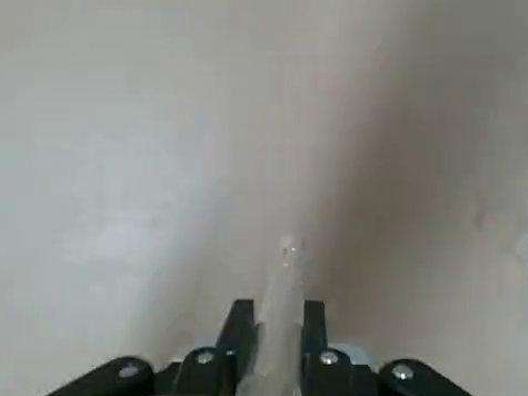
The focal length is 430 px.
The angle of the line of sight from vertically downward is 13 degrees.
